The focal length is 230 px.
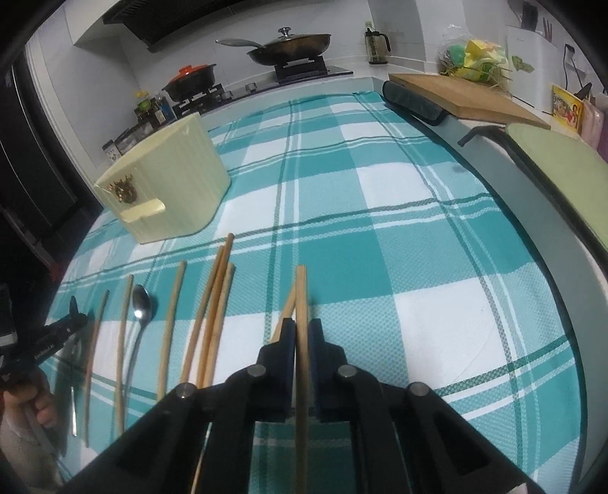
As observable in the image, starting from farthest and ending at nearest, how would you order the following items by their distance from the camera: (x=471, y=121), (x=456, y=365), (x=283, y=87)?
(x=283, y=87)
(x=471, y=121)
(x=456, y=365)

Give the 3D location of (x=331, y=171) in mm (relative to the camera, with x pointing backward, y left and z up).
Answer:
(-278, -39, 115)

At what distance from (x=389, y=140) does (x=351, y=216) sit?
187 millimetres

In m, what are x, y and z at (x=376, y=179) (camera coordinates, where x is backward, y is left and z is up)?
(-0.249, -0.088, 0.097)

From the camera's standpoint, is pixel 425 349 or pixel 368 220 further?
pixel 368 220

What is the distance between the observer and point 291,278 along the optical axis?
0.643 feet

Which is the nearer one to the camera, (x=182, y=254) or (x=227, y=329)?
(x=227, y=329)

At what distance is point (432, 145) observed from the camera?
0.277 m

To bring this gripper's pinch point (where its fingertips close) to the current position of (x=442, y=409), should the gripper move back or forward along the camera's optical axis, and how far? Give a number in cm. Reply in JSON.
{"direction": "back", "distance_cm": 8.1}

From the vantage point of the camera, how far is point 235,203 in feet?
0.954

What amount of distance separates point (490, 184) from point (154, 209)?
40.6cm

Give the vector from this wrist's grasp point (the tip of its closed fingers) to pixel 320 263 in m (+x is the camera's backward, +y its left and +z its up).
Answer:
(-0.068, -0.016, 0.036)

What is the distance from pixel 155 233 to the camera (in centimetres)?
27.8

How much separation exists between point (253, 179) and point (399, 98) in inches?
13.12

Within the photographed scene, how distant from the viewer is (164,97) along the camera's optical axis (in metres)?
0.843

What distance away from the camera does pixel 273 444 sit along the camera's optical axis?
0.384ft

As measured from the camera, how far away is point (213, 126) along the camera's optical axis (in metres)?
0.574

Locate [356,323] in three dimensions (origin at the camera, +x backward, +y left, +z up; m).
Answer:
(-0.157, -0.039, -0.043)

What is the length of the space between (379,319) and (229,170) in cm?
33.6

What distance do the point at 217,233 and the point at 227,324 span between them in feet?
0.402

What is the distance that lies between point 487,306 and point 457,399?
2.88 inches

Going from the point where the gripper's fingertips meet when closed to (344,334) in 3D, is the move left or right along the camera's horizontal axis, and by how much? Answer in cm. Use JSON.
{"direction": "right", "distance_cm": 3.0}

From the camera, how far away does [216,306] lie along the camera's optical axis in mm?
193

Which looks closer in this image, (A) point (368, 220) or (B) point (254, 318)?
(B) point (254, 318)

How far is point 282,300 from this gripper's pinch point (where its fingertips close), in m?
0.058

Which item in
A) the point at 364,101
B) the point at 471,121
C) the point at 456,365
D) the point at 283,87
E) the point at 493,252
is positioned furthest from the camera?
the point at 283,87

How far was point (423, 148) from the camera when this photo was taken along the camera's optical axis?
277 mm
